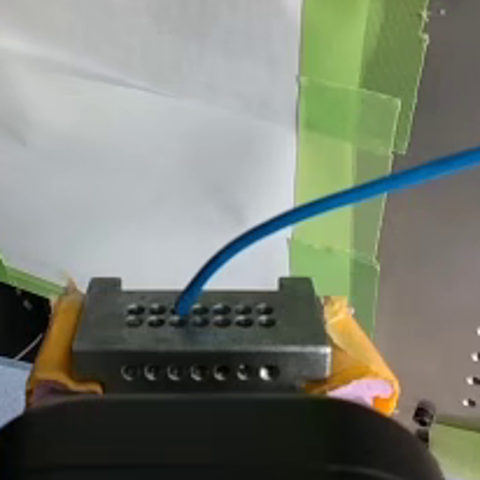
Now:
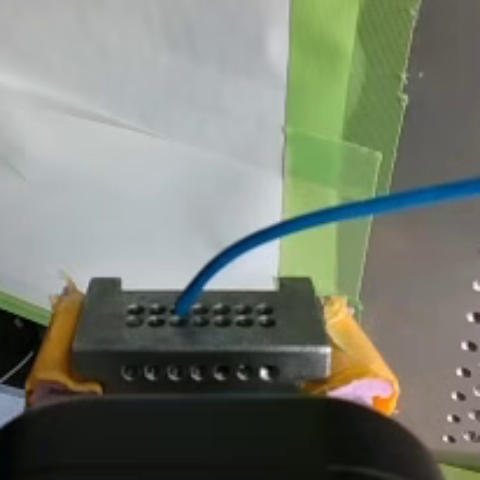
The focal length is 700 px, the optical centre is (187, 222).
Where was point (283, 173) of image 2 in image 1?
[297, 127]
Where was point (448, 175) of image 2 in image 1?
[471, 121]
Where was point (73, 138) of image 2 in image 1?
[79, 102]
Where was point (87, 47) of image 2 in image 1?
[92, 3]
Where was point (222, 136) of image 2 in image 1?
[233, 90]
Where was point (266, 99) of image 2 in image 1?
[279, 47]
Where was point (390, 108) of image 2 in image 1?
[410, 50]
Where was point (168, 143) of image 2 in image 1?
[178, 101]
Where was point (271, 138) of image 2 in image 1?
[284, 90]
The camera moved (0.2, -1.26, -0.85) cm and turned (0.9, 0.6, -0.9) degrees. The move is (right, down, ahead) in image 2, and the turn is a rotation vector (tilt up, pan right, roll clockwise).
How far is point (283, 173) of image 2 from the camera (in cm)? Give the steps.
Same point in image 1: (297, 127)
Lens distortion: small
Corrected for the turn = (297, 127) rotated by (-0.9, -0.6, 0.9) degrees = (291, 140)
Parallax in y = 140 − 173 = -33 px
Pixels from centre = 140 − 222 = -82 px
Depth = (focal length × move down − pixels from centre × move ahead) / parallax = (700 × (-1.26) − (-82) × (-0.85)) / (-33) = (-882 − 69.7) / (-33) = -951.7 / (-33) = 28.8 cm
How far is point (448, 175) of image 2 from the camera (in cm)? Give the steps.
Same point in image 1: (471, 121)
Lens distortion: small
Corrected for the turn = (471, 121) rotated by (-0.9, -0.6, 0.9) degrees = (463, 137)
Parallax in y = 137 − 175 = -38 px
Pixels from centre = 137 − 222 = -85 px
Depth = (focal length × move down − pixels from centre × move ahead) / parallax = (700 × (-1.26) − (-85) × (-0.85)) / (-38) = (-882 − 72.25) / (-38) = -954.25 / (-38) = 25.1 cm
